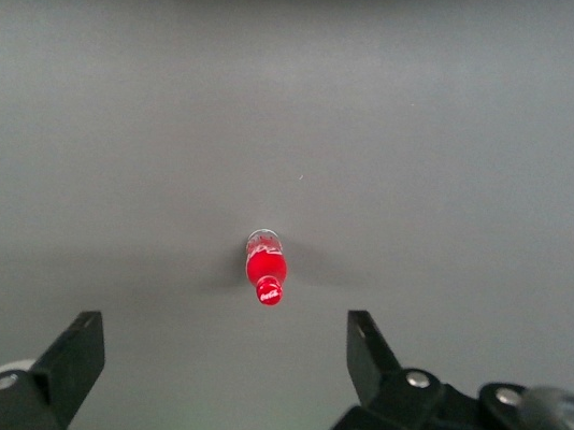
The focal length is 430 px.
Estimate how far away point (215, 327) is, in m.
0.66
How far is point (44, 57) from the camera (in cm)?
60.3
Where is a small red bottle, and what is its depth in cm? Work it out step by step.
Position in the image: (267, 267)
Edge pixels: (246, 267), (286, 267)
Size in the image = 286 − 246 = 40 px
Actual size ≈ 5.4 cm
Depth = focal length × actual size ÷ size in the image = 430 × 5.4 ÷ 40 = 58.0 cm
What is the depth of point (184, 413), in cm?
69.5
